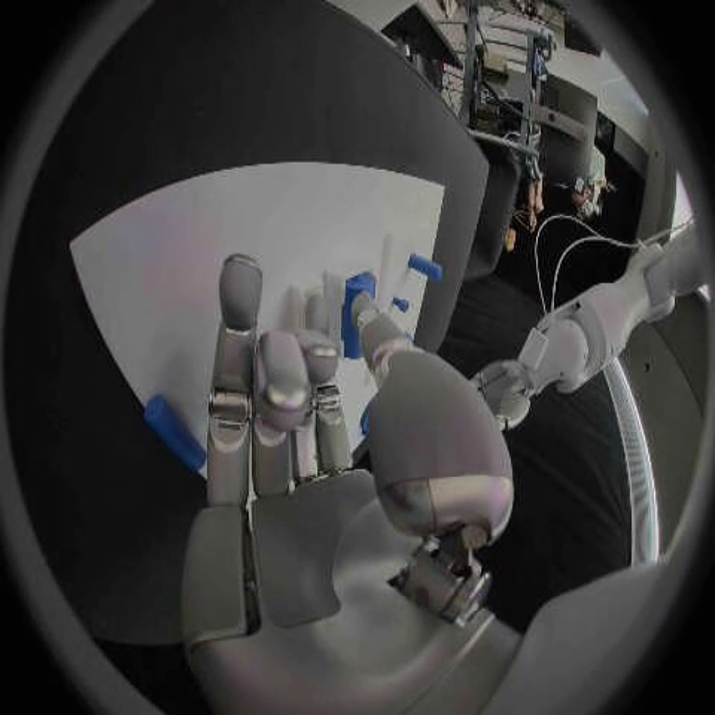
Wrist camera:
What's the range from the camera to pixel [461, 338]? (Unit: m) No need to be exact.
1.47
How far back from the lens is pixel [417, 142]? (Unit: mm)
165
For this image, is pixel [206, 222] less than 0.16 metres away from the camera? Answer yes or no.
Yes.
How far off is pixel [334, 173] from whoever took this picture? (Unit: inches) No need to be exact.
5
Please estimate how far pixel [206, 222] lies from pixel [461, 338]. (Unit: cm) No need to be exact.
169
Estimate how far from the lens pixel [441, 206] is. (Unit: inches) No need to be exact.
11
